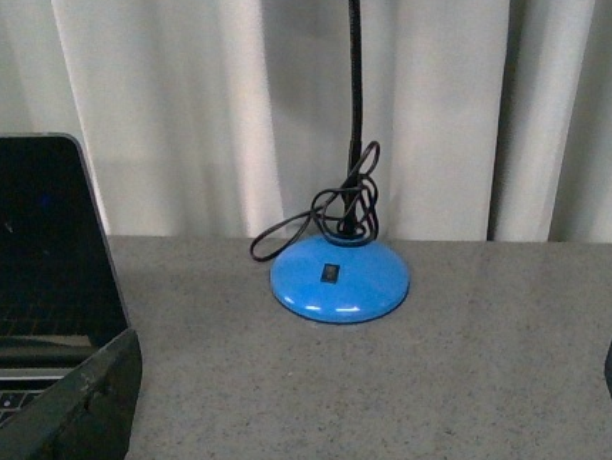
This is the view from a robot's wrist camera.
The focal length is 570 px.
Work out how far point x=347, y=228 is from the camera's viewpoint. From where the picture was taken, point x=347, y=228 is about 588mm away.
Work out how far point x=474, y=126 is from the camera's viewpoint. From where the picture was taken, point x=474, y=126 is about 571mm away.
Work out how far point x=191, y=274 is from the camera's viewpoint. From where the picture was taken, point x=191, y=274 is about 594mm away.
